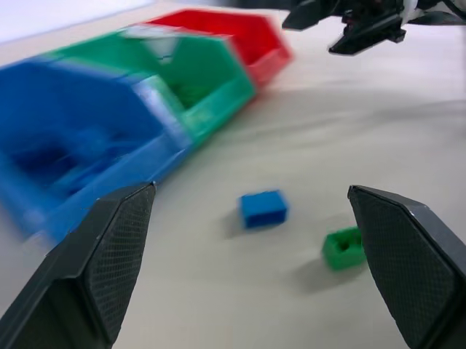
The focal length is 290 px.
The breadth of the blue block at (264,209) is about 2.3 centimetres.
The longest measurement of the blue block at (264,209) is around 3.2 centimetres.
Out of the green block at (214,92) and the blue block at (264,209), closest to the camera is the blue block.
